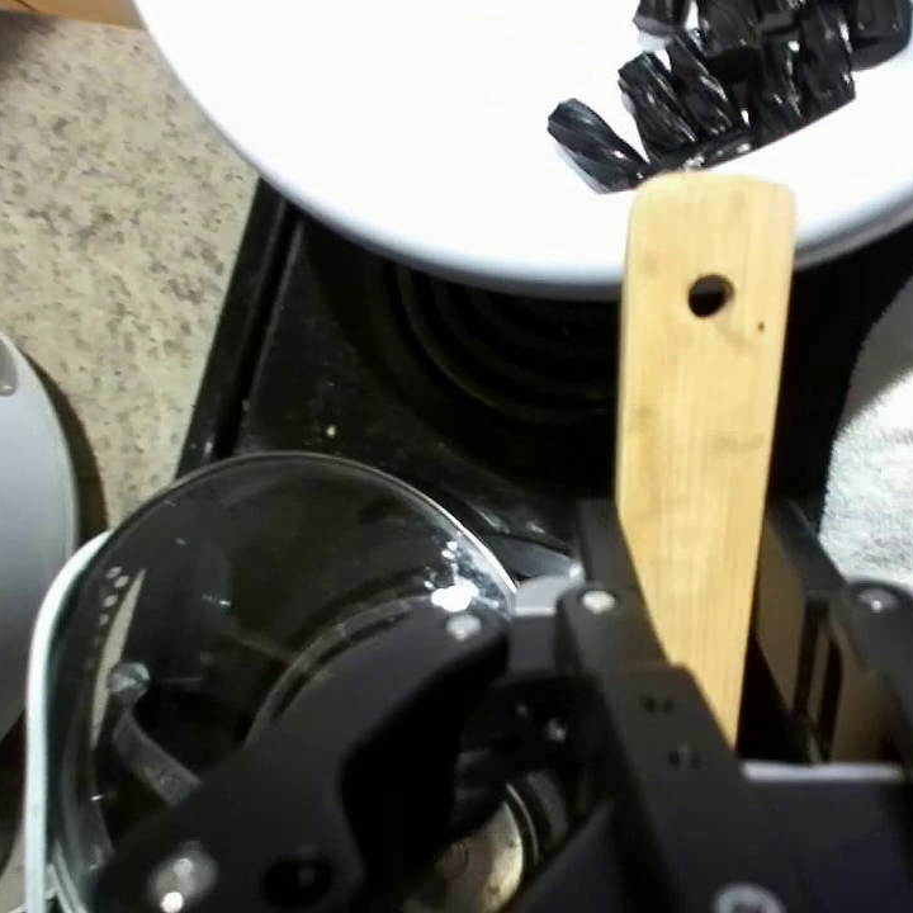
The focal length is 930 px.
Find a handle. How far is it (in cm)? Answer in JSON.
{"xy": [710, 220], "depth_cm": 14.1}
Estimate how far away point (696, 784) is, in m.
0.085
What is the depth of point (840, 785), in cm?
9.4
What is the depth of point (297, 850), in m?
0.084
